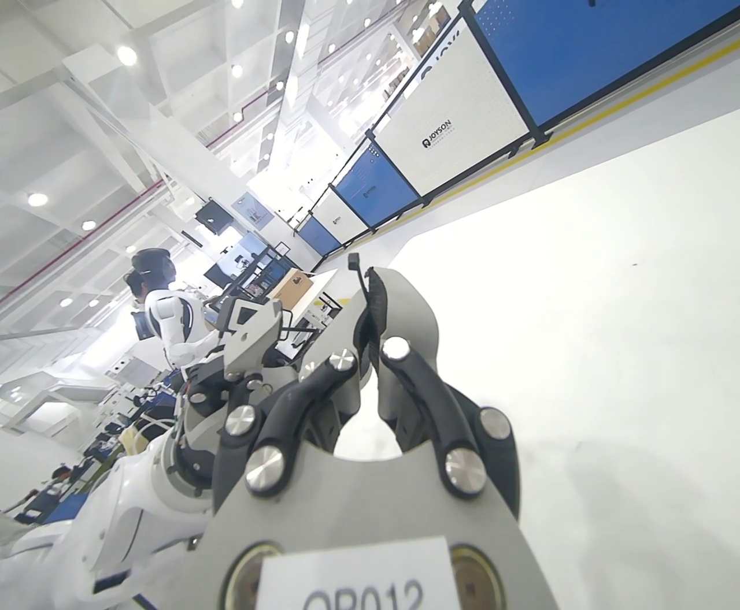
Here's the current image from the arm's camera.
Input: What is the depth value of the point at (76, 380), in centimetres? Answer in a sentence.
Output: In this image, the depth of the point at (76, 380) is roughly 437.7 cm.
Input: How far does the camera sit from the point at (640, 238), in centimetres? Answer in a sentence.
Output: Relative to the camera, the point at (640, 238) sits at a depth of 26.1 cm.
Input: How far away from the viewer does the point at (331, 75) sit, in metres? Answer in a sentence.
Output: The range from the camera to the point at (331, 75) is 5.050 m.
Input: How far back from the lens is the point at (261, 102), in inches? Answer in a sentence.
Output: The point at (261, 102) sits 196.2 in from the camera.
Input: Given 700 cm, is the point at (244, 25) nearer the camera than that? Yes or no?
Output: yes
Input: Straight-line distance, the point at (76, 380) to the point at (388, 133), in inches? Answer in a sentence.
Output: The straight-line distance between the point at (76, 380) and the point at (388, 133) is 251.4 in.
